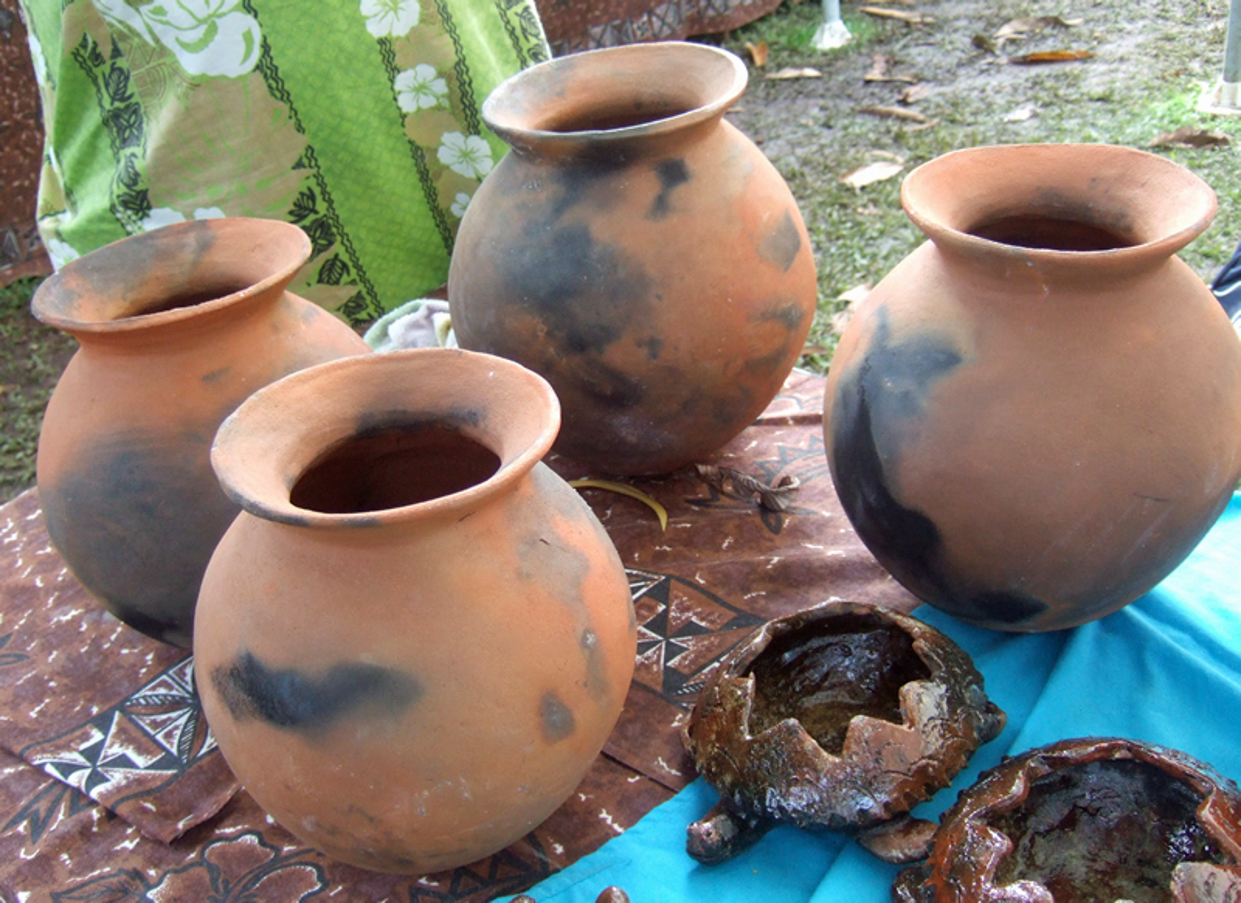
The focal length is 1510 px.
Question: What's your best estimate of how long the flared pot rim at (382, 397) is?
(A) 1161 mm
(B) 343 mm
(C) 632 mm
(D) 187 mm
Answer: D

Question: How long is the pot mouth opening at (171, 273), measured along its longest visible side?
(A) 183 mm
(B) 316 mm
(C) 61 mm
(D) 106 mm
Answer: A

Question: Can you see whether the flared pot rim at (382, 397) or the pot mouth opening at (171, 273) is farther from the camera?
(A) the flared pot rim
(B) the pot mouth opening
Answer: B

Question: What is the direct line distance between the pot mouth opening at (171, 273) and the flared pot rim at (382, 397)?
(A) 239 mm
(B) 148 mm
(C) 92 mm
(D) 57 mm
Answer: A

